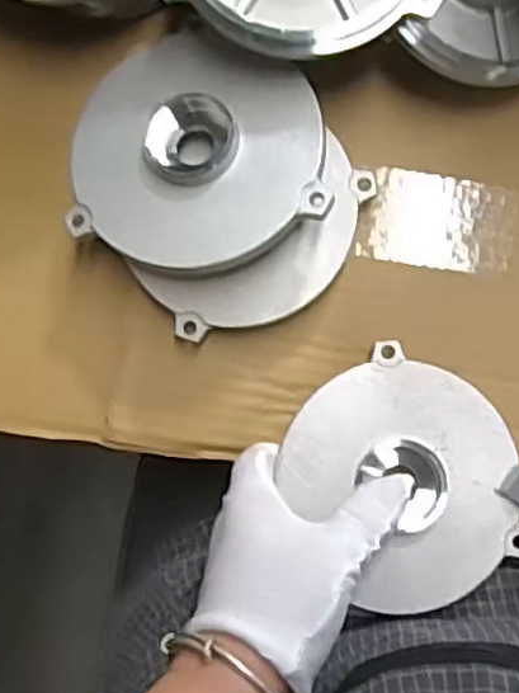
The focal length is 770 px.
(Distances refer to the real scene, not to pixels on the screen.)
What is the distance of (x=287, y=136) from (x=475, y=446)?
165mm

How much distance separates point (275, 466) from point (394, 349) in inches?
3.06

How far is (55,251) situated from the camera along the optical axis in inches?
15.57

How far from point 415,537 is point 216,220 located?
0.168 m

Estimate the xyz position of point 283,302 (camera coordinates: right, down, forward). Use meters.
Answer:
(0.012, -0.021, 0.361)

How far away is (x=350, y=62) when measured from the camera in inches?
15.06

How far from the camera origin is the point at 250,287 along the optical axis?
0.361 m

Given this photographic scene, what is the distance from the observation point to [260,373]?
0.380 m

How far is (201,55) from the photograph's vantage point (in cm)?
35.1

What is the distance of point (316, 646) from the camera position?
11.67 inches

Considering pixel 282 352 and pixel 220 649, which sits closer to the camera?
pixel 220 649

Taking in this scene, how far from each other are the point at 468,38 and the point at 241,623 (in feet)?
0.875

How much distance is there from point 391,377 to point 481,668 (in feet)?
0.426

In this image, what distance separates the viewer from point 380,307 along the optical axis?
1.225 ft

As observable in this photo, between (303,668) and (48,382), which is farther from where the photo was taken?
(48,382)

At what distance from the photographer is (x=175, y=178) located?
0.342 m

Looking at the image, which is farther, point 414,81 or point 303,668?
point 414,81

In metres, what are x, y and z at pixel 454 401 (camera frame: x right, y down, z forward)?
(0.092, 0.026, 0.355)

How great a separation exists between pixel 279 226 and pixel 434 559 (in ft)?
0.538

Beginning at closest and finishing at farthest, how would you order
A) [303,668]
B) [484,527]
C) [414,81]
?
[303,668]
[484,527]
[414,81]

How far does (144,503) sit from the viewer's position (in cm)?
50.7

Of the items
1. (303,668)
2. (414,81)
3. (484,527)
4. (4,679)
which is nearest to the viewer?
(303,668)

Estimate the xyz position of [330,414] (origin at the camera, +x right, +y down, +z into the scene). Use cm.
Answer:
(3.3, 3.1, 35.7)
